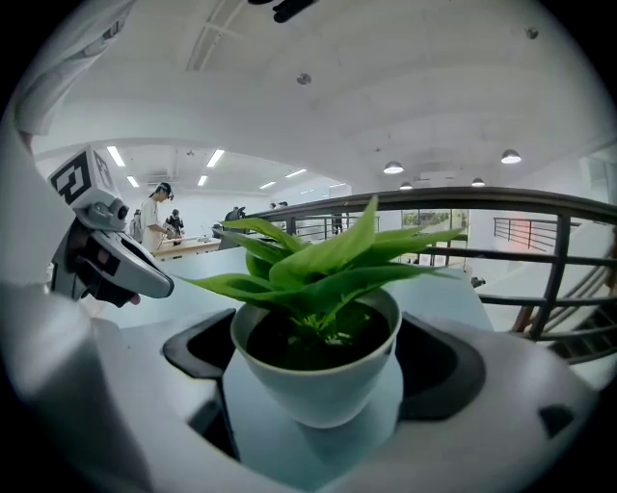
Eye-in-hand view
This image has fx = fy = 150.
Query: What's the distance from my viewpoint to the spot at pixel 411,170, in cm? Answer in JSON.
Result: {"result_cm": 501.7}
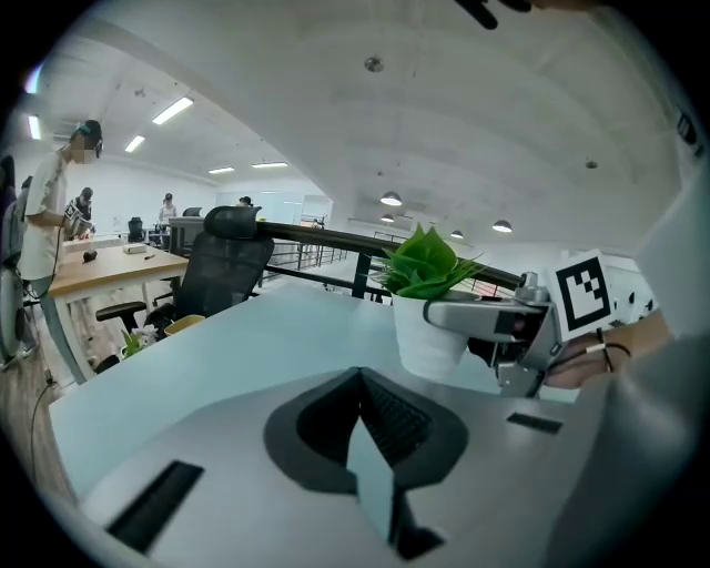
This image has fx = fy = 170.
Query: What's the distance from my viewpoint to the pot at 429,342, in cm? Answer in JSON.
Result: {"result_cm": 16.8}
